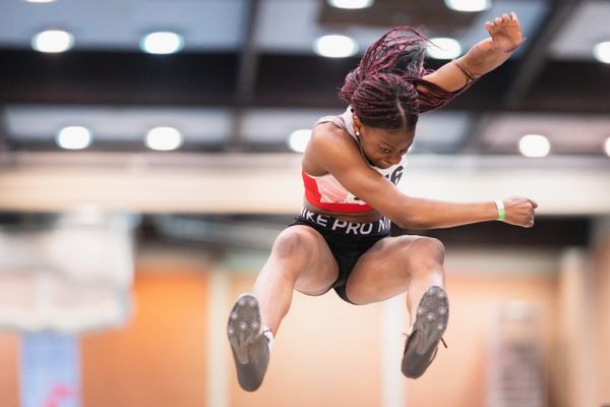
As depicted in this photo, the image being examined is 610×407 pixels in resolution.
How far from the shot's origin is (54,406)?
15.8 meters

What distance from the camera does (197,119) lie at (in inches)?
543

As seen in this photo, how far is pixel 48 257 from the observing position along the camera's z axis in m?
15.4

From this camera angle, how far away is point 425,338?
5.10 metres

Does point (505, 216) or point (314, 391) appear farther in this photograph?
point (314, 391)

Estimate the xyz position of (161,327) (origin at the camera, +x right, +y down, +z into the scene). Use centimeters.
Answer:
(-136, 117, 1752)

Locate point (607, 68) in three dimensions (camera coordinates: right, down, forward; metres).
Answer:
(2.14, -0.95, 13.05)

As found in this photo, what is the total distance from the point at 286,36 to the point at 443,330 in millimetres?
7088

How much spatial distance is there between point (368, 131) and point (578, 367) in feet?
40.8

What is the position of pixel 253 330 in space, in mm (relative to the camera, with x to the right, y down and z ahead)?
(-140, 346, 5052)

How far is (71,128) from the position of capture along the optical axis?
45.9ft

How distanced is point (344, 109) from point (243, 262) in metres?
5.23

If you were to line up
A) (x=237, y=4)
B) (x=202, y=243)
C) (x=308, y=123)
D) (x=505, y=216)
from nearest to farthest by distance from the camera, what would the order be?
(x=505, y=216) < (x=237, y=4) < (x=308, y=123) < (x=202, y=243)

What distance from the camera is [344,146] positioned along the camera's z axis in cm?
524

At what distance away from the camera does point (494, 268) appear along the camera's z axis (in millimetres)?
18129

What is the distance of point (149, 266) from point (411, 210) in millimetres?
12729

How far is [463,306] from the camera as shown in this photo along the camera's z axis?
17.6 meters

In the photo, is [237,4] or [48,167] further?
[48,167]

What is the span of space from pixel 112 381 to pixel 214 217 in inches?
85.1

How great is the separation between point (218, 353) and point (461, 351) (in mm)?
2285

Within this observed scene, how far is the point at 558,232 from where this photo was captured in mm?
17258

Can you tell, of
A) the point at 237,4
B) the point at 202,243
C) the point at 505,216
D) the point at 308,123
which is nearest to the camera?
the point at 505,216
